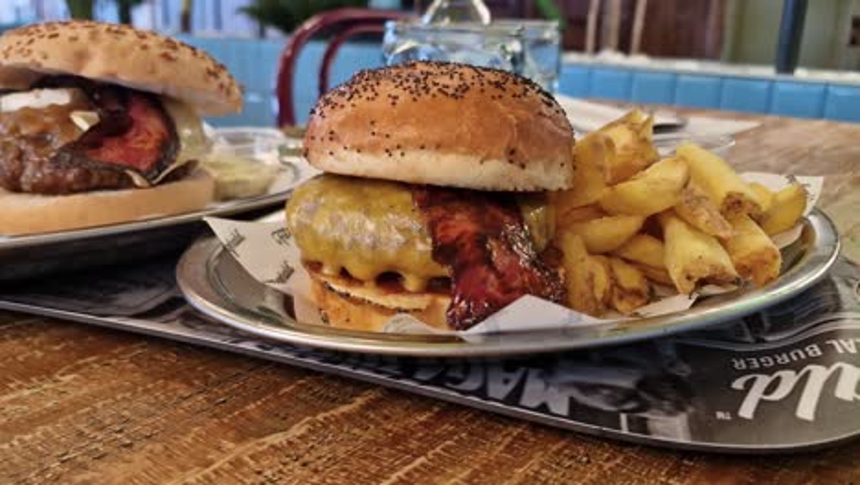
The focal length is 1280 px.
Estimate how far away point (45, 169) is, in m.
0.654
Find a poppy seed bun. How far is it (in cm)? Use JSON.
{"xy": [443, 129], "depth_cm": 50.9}
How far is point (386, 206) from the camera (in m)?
0.521
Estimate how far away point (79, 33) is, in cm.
64.8
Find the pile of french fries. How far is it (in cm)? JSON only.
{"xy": [662, 221], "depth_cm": 54.8}
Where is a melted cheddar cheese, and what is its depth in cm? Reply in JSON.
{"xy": [379, 228], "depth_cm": 51.9}
